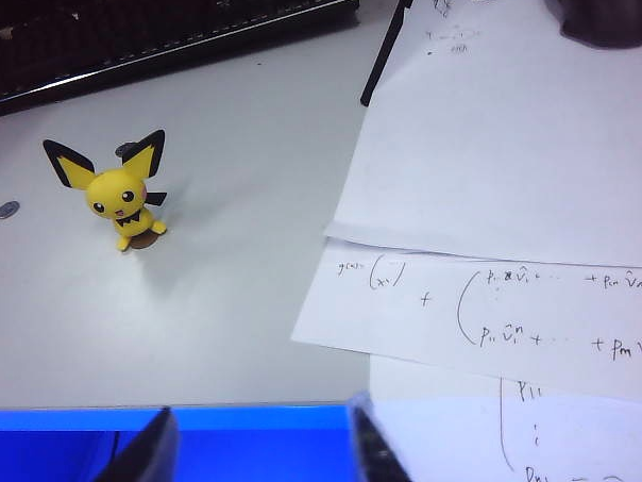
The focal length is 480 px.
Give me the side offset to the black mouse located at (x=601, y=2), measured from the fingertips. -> right by 20 centimetres
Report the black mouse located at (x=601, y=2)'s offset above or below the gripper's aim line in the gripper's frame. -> up by 4 centimetres
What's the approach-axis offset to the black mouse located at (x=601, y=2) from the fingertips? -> roughly 30 centimetres
